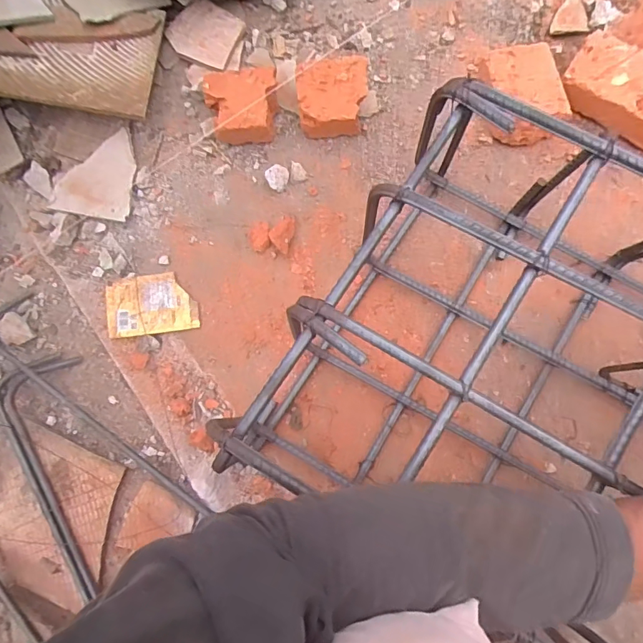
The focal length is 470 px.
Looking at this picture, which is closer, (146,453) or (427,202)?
(427,202)

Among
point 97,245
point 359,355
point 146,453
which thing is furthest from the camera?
point 97,245

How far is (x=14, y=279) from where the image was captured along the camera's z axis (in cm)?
55.8

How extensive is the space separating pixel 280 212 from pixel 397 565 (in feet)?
1.415

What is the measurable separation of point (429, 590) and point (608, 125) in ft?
1.878

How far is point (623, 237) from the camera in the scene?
562mm

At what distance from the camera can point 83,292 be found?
557mm

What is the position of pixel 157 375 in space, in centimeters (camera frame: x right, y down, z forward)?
(-19.0, 6.2, 54.0)

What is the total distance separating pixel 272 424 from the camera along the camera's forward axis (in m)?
0.521

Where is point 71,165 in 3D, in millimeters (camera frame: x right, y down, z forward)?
(-310, -193, 578)

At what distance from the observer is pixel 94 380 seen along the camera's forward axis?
53.4cm

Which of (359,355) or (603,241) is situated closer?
(359,355)

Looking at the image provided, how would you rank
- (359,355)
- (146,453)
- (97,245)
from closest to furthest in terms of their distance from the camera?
(359,355), (146,453), (97,245)

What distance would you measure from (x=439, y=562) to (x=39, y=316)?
1.693ft

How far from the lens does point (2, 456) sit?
504mm

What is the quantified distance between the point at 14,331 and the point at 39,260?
0.295ft

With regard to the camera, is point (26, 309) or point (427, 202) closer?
point (427, 202)

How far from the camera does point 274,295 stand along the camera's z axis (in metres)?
0.557

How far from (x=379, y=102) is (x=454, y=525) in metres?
0.522

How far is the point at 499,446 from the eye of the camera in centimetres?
51.9

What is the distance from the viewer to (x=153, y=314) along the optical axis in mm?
550

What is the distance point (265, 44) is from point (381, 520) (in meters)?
0.600

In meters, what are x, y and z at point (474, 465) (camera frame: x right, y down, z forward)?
(0.169, 0.159, 0.517)
